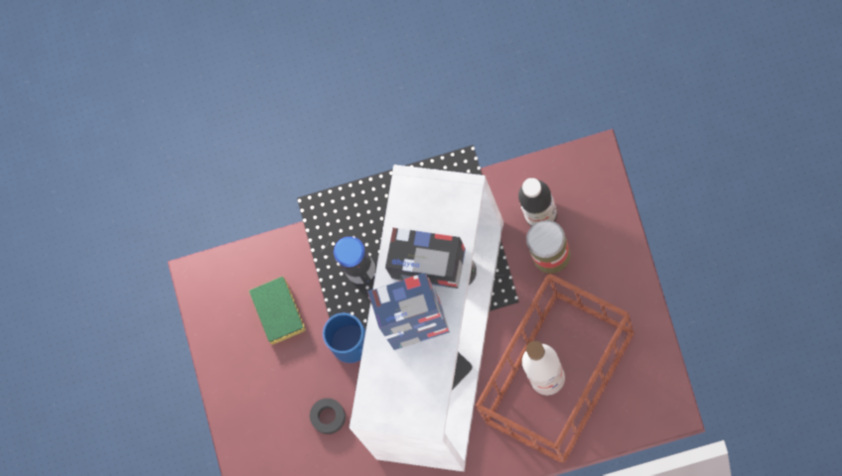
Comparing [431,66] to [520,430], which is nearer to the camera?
[520,430]

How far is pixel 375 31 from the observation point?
5712mm

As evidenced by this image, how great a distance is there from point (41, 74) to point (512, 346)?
5.275 ft

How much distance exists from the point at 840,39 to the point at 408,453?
1.508 m

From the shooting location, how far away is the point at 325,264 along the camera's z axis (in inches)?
190.39

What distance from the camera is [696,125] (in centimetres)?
556.7

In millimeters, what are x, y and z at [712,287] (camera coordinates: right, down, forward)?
(584, 98, 5478)

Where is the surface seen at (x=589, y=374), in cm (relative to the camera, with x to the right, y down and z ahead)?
(29.1, 23.6, 472.3)

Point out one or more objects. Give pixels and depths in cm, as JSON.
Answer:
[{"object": "sponge", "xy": [277, 310], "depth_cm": 480.0}, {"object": "box", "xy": [425, 256], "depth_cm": 442.5}]

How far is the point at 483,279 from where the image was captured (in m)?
4.774

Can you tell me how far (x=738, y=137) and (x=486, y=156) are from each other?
20.28 inches

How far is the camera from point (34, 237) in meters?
5.698

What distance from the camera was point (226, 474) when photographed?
187.58 inches

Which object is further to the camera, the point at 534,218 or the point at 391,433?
the point at 534,218

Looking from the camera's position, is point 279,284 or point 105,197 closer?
point 279,284

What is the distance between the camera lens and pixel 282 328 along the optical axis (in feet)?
15.716

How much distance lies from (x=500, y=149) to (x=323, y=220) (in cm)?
83.9

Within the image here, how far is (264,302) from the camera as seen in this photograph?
189.23 inches
